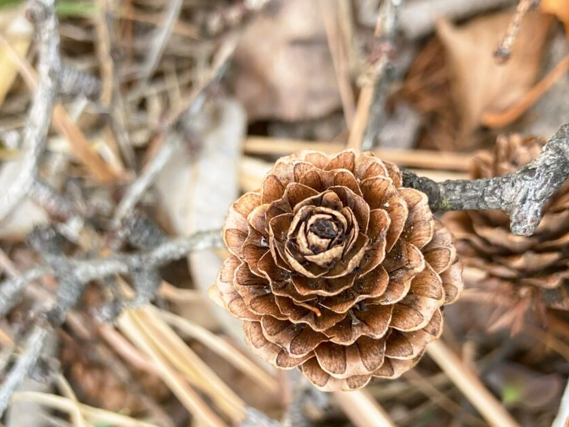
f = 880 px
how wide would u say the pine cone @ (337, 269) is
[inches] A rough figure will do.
1
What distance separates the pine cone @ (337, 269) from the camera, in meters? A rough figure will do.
0.09
